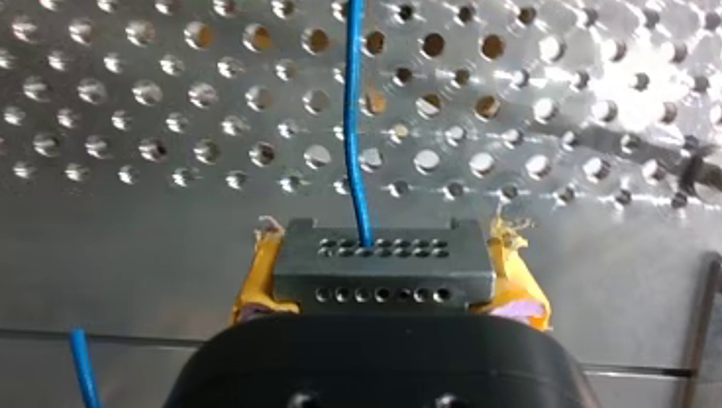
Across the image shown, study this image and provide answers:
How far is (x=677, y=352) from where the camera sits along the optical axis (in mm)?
226

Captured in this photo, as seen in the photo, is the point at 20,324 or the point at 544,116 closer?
the point at 544,116

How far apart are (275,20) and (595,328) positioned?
6.52 inches

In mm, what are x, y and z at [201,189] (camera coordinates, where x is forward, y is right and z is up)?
(223, -60, 5)

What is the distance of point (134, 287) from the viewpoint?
237 millimetres

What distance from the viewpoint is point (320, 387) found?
75 millimetres

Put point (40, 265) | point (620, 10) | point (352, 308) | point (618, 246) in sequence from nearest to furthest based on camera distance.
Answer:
1. point (352, 308)
2. point (620, 10)
3. point (618, 246)
4. point (40, 265)

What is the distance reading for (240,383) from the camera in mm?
76

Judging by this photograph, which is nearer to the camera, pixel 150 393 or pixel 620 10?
pixel 620 10

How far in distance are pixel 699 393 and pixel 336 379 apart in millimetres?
209

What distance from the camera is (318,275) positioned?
0.383ft

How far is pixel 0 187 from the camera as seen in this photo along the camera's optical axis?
0.229 metres

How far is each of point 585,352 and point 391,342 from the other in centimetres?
17.4

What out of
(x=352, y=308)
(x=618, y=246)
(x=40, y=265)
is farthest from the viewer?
(x=40, y=265)

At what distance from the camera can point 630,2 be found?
0.633 ft

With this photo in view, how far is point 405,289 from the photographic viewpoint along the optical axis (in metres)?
0.117

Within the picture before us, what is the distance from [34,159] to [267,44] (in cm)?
9.9

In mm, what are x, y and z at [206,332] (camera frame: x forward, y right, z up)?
(241, -63, -52)

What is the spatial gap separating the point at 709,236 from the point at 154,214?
0.207 m

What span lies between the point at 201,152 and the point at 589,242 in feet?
0.486

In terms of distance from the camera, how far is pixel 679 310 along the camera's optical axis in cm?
22.1

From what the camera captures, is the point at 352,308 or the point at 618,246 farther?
the point at 618,246

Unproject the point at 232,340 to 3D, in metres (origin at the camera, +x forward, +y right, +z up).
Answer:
(0.084, -0.018, -0.019)
